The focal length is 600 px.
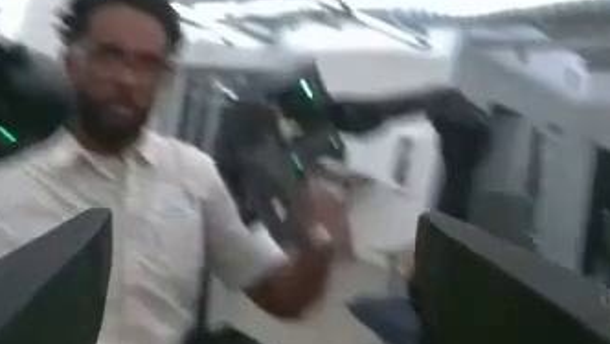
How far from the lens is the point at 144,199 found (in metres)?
0.79

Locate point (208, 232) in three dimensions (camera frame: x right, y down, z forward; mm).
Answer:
(-140, 87, 853)

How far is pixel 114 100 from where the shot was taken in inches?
29.34

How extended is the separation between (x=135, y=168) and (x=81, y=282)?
73.7 cm

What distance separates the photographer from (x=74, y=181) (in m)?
0.76

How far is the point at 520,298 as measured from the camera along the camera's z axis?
0.08 metres

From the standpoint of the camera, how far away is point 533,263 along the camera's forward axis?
0.09 metres

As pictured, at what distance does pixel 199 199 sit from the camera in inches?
33.20

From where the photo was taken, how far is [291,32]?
456.7 cm

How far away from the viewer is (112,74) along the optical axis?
0.73 m

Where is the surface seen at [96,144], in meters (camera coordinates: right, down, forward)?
(-0.281, -0.036, 0.774)

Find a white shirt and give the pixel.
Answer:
[125,219]
